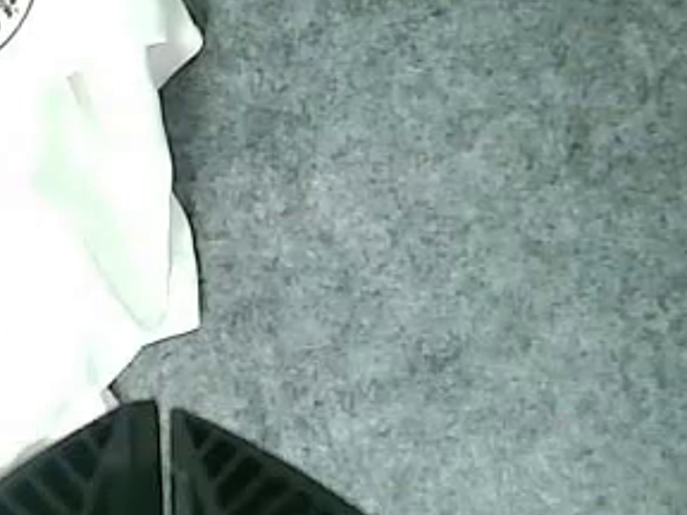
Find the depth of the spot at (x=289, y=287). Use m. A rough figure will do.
0.23 metres
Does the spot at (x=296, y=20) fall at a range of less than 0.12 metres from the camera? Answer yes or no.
no
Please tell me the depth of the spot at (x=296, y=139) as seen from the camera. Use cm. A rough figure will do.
22 centimetres
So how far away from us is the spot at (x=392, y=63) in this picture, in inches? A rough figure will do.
8 inches
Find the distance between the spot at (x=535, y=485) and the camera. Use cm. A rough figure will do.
25 centimetres
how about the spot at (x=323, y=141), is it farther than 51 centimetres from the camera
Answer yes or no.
no
